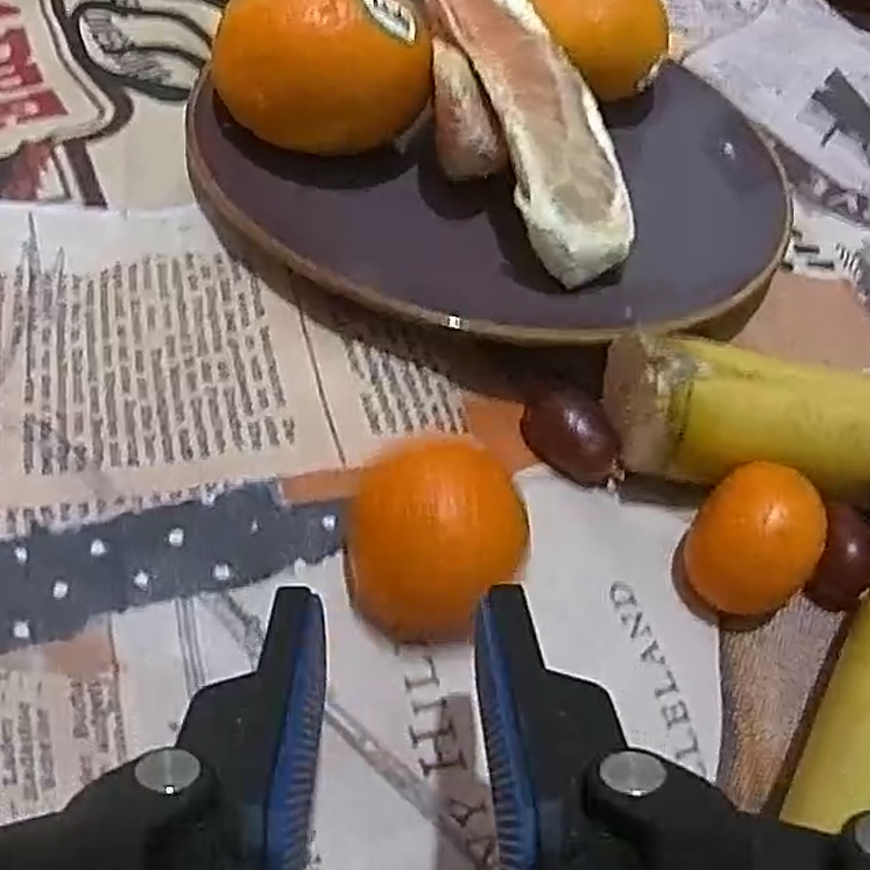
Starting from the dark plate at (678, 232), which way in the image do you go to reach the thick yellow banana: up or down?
down

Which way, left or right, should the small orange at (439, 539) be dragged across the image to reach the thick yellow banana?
right

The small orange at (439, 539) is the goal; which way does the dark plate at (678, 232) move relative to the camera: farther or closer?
closer

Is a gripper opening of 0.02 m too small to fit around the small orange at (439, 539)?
Yes.

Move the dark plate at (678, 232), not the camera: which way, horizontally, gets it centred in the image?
left

